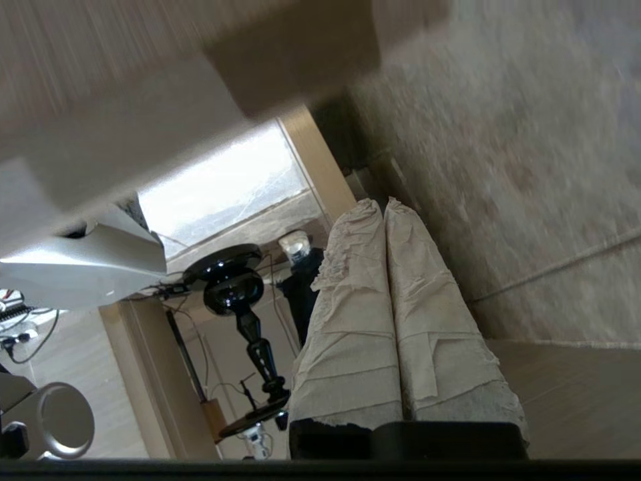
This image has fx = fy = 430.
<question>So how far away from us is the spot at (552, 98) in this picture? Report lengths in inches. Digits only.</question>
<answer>8.2</answer>
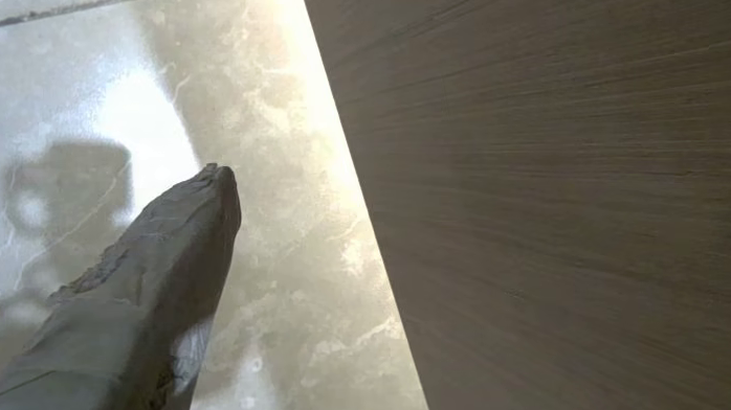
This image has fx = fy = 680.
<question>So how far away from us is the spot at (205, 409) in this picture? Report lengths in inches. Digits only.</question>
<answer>22.4</answer>
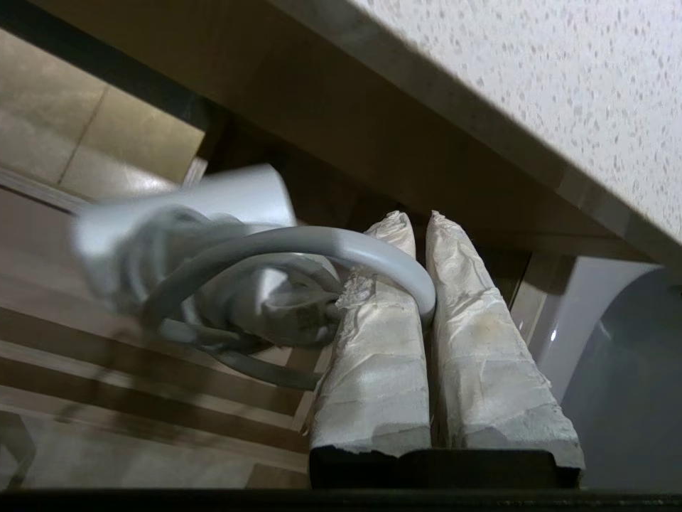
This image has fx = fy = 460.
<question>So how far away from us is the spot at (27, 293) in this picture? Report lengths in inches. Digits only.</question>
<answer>26.5</answer>
